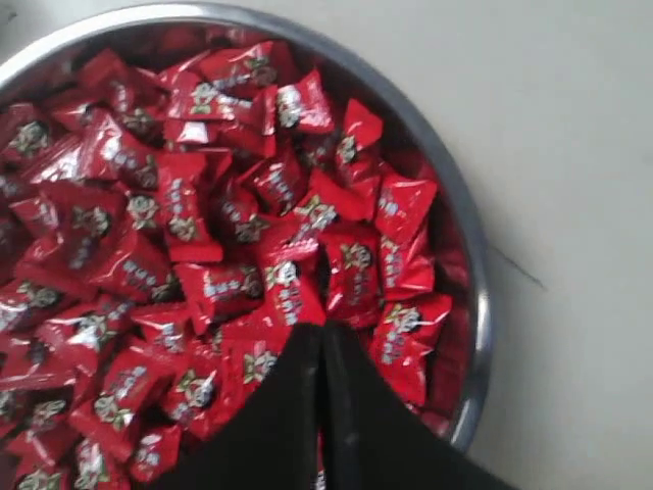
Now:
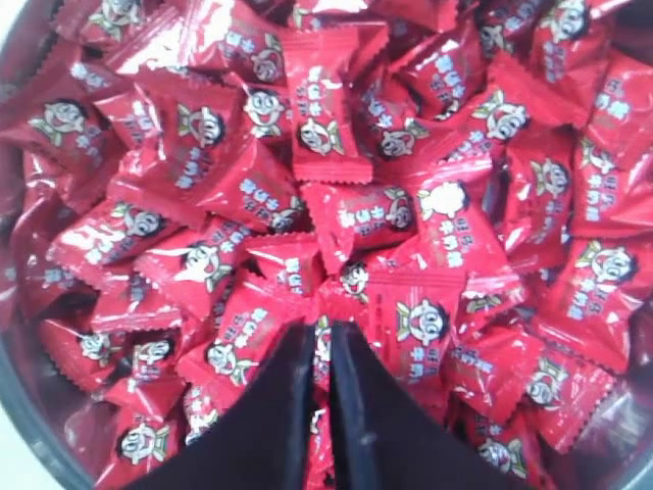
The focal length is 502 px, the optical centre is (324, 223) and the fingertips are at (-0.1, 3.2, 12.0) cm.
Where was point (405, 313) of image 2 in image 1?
[250, 361]
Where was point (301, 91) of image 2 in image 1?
[167, 196]
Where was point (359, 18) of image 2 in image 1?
[210, 146]
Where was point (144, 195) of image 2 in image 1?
[44, 275]
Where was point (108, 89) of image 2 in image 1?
[21, 195]
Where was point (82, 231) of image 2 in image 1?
out of view
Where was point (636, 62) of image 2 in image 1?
[399, 176]
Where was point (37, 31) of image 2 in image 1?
out of view
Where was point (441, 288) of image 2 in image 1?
[281, 342]
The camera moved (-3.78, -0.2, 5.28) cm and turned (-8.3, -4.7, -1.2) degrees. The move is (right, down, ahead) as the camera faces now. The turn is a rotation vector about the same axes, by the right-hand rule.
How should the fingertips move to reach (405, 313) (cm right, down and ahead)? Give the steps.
Match in image 1: (250, 361)
Lens distortion: small
With the camera's turn undone = (250, 361) rotated by (8.3, 4.7, 1.2) degrees = (291, 283)
Disparity in x = 291 - 405 = -114 px
Pixels from centre = 291 - 324 = -33 px
Depth = (focal length * move right - pixels from centre * move ahead) / disparity = (502 * (-3.78) - (-33) * 5.28) / (-114) = (-1897.56 - (-174.24)) / (-114) = -1723.32 / (-114) = 15.1 cm
Right of the camera = (x - centre x) * depth / focal length = (405 - 324) * 15.1 / 502 = 2.4 cm
Down from the camera = (y - centre y) * depth / focal length = (313 - 223) * 15.1 / 502 = 2.7 cm
From the fingertips = (right, down, depth) - fingertips = (2.4, 2.7, 15.1) - (-0.1, 3.2, 12.0) = (2.5, -0.5, 3.1) cm
Between the fingers? no
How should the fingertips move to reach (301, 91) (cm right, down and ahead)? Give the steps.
Match in image 1: (167, 196)
Lens distortion: small
With the camera's turn undone = (167, 196) rotated by (8.3, 4.7, 1.2) degrees = (210, 120)
Disparity in x = 210 - 301 = -91 px
Pixels from centre = 210 - 324 = -114 px
Depth = (focal length * move right - pixels from centre * move ahead) / disparity = (502 * (-3.78) - (-114) * 5.28) / (-91) = (-1897.56 - (-601.92)) / (-91) = -1295.64 / (-91) = 14.2 cm
Right of the camera = (x - centre x) * depth / focal length = (301 - 324) * 14.2 / 502 = -0.7 cm
Down from the camera = (y - centre y) * depth / focal length = (91 - 223) * 14.2 / 502 = -3.7 cm
From the fingertips = (right, down, depth) - fingertips = (-0.7, -3.7, 14.2) - (-0.1, 3.2, 12.0) = (-0.6, -6.9, 2.2) cm
Between the fingers? no
